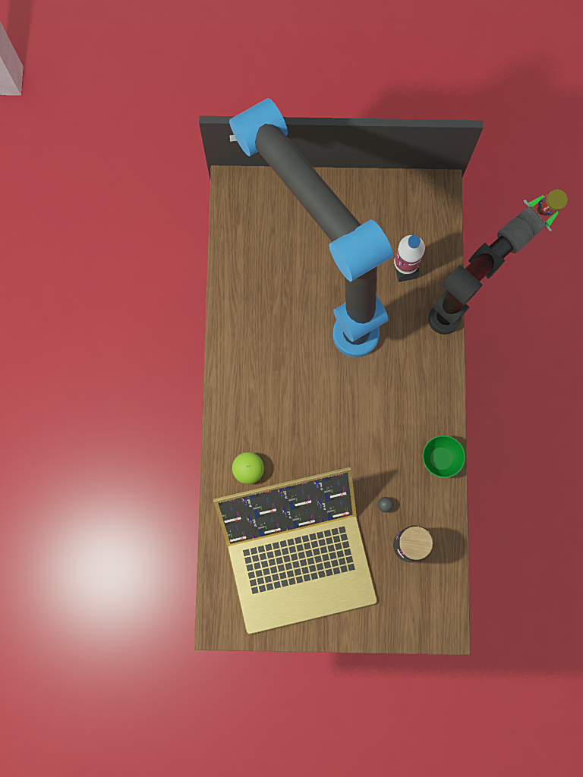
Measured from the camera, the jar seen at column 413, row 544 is 2.4 meters away.
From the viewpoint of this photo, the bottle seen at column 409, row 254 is 2.5 meters away.
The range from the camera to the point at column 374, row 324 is 2.4 meters.
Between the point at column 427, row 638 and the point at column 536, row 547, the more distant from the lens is the point at column 536, row 547.
